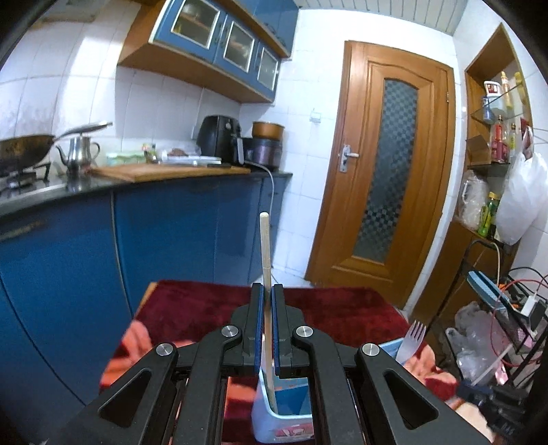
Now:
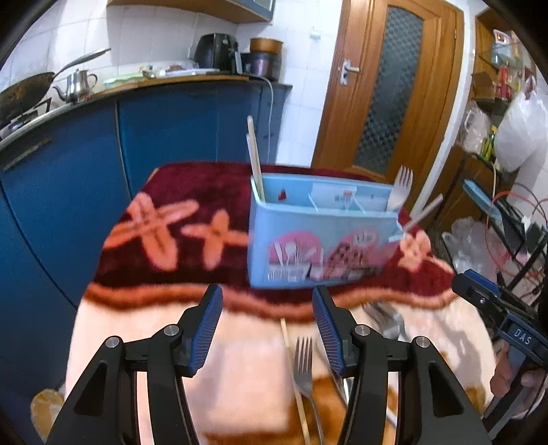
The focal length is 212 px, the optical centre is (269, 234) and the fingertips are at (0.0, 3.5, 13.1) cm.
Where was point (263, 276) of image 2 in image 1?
[270, 439]
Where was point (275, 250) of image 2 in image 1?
[283, 431]
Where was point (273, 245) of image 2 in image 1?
[281, 430]
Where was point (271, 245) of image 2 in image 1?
[279, 430]
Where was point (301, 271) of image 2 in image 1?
[306, 436]
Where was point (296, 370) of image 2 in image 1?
out of view
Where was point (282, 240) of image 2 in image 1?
[290, 427]
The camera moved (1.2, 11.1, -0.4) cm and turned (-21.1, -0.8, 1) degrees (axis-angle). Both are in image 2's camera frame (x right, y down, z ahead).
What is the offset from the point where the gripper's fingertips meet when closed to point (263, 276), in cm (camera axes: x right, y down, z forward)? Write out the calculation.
Same point in image 1: (270, 439)
Lens distortion: too large to triangulate
Depth by eye ≈ 22.3 cm
Right of the camera = (x − centre x) × depth ÷ focal length = (263 − 269) × 22.3 ÷ 212 = -0.6 cm
Down from the camera = (y − centre y) × depth ÷ focal length = (276 − 234) × 22.3 ÷ 212 = 4.4 cm
Offset = (right, down, depth) − fingertips = (-0.6, 4.4, 22.3) − (0.0, 3.5, 13.1) = (-0.6, 0.9, 9.2) cm
Between the fingers? no
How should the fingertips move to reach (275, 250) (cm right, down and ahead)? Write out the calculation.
Same point in image 1: (283, 431)
Lens distortion: too large to triangulate
Depth by eye ≈ 19.6 cm
Right of the camera = (x − centre x) × depth ÷ focal length = (275 − 269) × 19.6 ÷ 212 = 0.6 cm
Down from the camera = (y − centre y) × depth ÷ focal length = (250 − 234) × 19.6 ÷ 212 = 1.5 cm
Offset = (right, down, depth) − fingertips = (0.6, 1.5, 19.6) − (0.0, 3.5, 13.1) = (0.6, -2.0, 6.5) cm
Between the fingers? no
